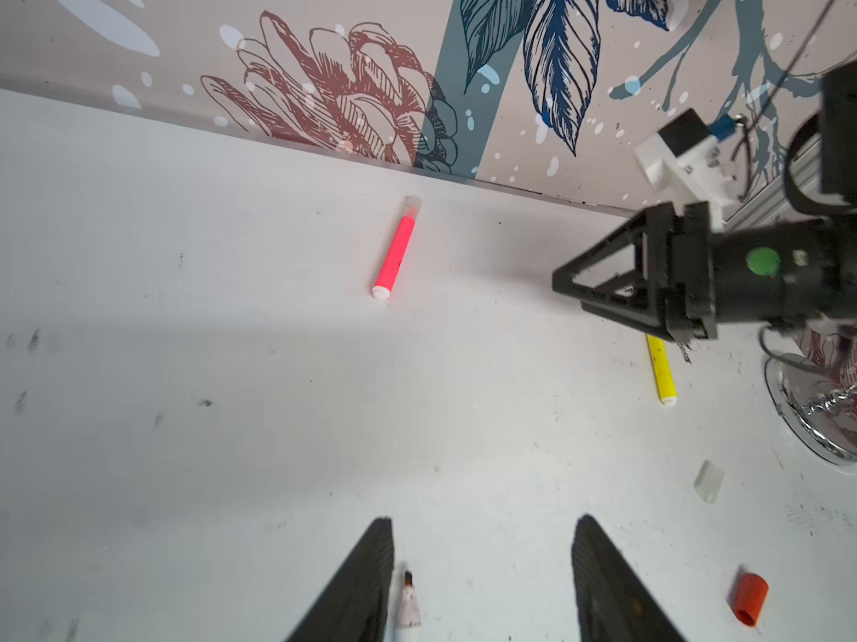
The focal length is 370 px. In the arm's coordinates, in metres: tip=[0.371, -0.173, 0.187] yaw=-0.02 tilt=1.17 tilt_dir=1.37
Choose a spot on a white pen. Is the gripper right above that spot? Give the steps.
White pen: at (407, 614)
Where the gripper would land: (365, 586)
Error right in the picture ≈ 0.024 m
Error up in the picture ≈ -0.014 m
Picture right, in the arm's axes = (cos(yaw), sin(yaw)) = (cos(-0.02), sin(-0.02)) = (1.000, -0.020)
Picture up, in the arm's axes = (-sin(yaw), cos(yaw)) = (0.020, 1.000)
Move = error right · picture right + error up · picture up = 0.024 · (1.000, -0.020) + (-0.014) · (0.020, 1.000) = (0.024, -0.014) m
Target = tip + move = (0.371, -0.173) + (0.024, -0.014) = (0.395, -0.187) m
Length of the move = √(0.024² + (-0.014)²) = 0.028 m
Lined up (within 0.02 m)? 0.028 ≥ 0.02, so no
